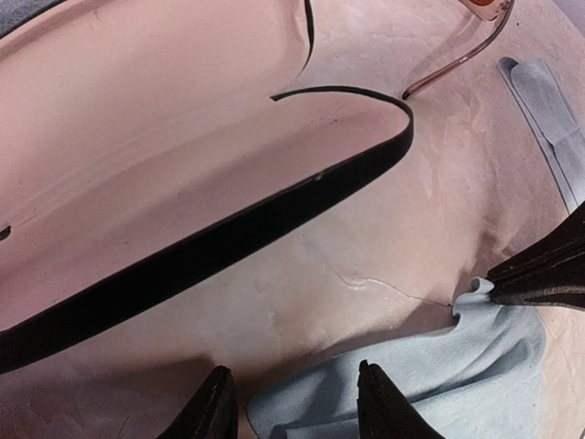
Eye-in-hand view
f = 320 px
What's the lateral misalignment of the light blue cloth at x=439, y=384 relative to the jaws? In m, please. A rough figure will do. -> Right 0.06 m
